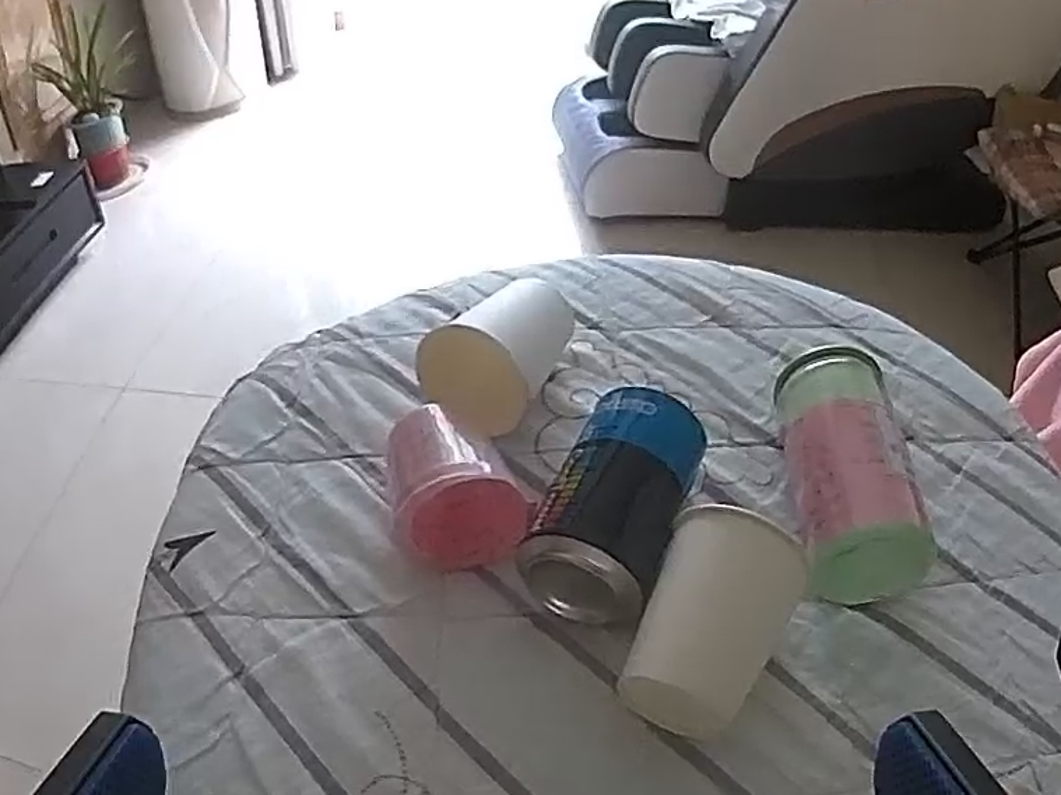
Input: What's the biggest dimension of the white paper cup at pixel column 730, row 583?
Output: 10.2 cm.
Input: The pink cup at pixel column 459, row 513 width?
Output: 8.4 cm.
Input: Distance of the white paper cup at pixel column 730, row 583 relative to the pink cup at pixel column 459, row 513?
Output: 13.4 cm.
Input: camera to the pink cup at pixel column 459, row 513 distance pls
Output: 41.6 cm.
